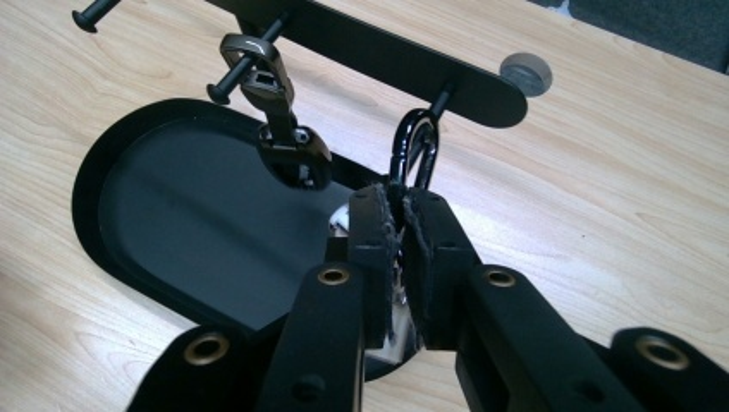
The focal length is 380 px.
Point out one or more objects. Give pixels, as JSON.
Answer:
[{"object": "black ring", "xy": [416, 148]}, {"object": "rack", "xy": [404, 60]}]

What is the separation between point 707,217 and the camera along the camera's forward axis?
0.308m

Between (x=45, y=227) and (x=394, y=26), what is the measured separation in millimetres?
355

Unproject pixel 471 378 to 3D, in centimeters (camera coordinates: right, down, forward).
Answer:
(2.1, 3.3, 7.2)

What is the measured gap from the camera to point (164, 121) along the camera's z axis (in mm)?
320

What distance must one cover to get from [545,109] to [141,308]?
0.379 m

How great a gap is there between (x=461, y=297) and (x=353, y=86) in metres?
0.300

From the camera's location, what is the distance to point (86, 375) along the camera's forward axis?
0.892 ft

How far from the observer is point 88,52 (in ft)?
1.155

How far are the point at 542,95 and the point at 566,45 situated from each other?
64mm

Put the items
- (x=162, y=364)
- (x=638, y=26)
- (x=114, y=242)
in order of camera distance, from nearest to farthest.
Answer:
(x=162, y=364)
(x=114, y=242)
(x=638, y=26)

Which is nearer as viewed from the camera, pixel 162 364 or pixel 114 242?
pixel 162 364

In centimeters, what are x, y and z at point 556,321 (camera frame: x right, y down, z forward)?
(3.1, 1.9, 6.0)

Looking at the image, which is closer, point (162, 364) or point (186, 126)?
point (162, 364)

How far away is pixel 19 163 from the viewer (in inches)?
12.55

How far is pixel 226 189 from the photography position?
12.27 inches

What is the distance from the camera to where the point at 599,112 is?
33.7cm

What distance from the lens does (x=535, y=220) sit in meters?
0.307
